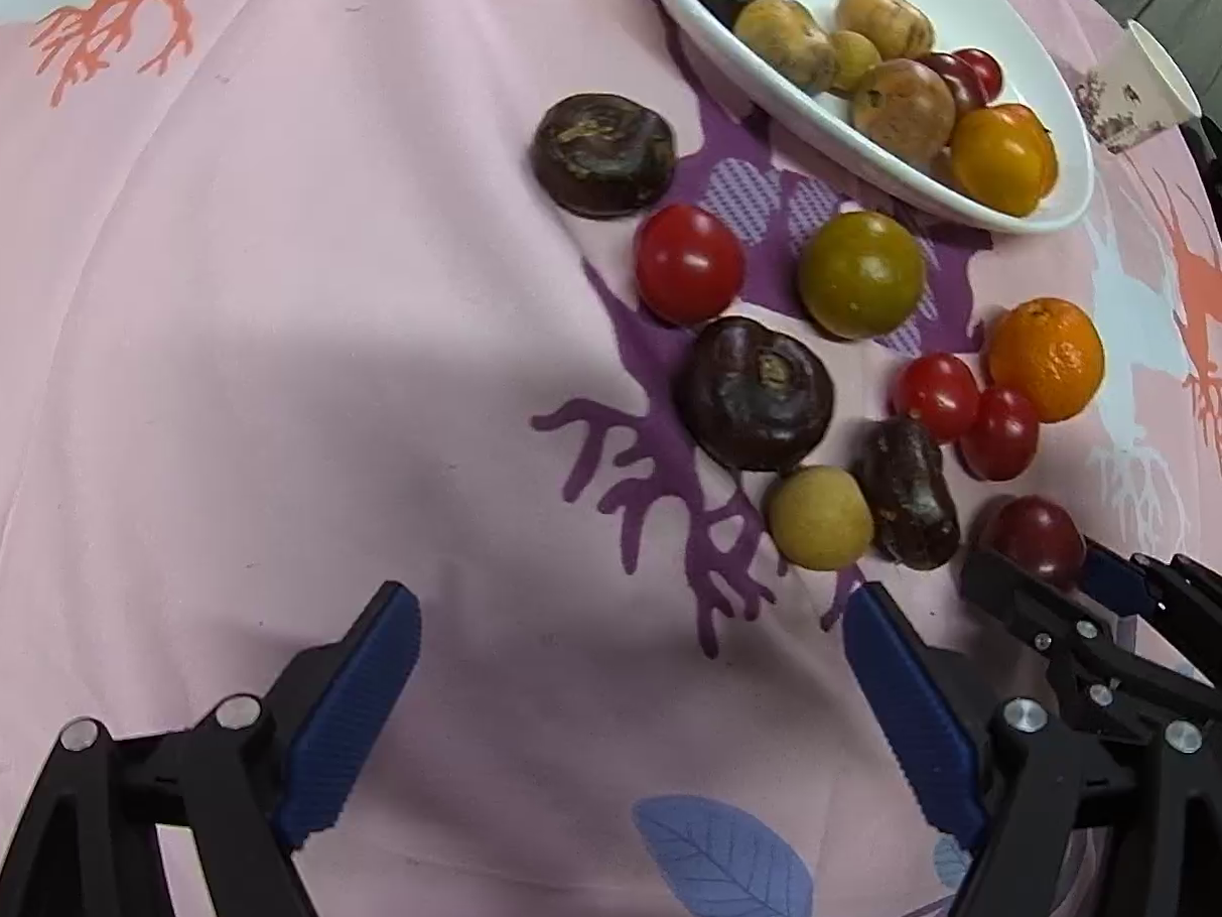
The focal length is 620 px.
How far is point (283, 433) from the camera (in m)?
0.138
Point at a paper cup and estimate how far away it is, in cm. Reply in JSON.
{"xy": [1113, 96], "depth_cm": 25.1}
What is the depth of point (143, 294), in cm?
13.1
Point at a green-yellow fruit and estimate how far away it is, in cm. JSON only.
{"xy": [822, 528], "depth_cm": 14.9}
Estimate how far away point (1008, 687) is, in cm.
17.7
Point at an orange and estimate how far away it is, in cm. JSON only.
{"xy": [1046, 351], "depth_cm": 17.6}
